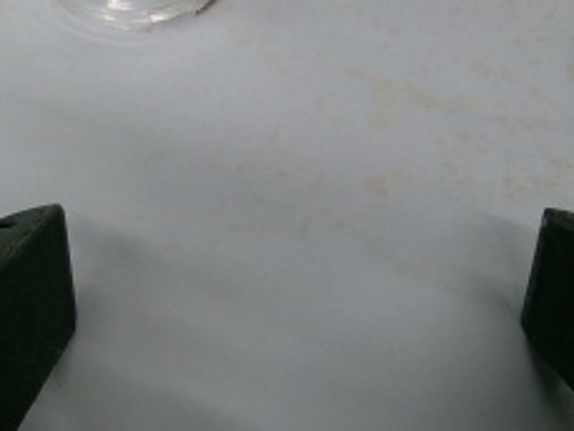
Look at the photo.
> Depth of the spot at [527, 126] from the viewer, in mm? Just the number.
124
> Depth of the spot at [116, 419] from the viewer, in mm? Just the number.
90
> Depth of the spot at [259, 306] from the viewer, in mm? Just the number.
101
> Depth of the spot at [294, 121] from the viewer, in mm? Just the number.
121
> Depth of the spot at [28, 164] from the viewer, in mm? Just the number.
112
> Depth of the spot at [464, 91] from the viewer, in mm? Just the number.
128
